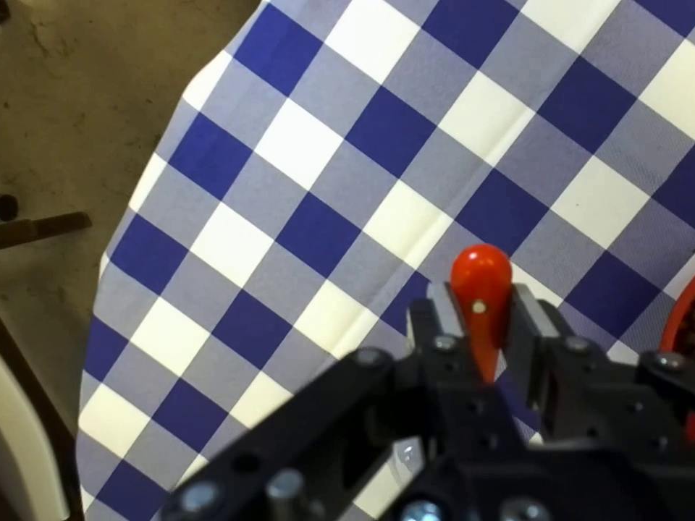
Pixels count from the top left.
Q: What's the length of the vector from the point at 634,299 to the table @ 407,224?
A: 15.0 cm
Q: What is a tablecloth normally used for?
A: It is normally used to cover and protect the surface of a table.
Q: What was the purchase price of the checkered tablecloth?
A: The photo cannot show this.
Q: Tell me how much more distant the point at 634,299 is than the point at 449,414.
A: 22.9 cm
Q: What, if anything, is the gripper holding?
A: A shiny red object with a rounded end.
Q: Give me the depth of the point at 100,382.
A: 39.7 cm
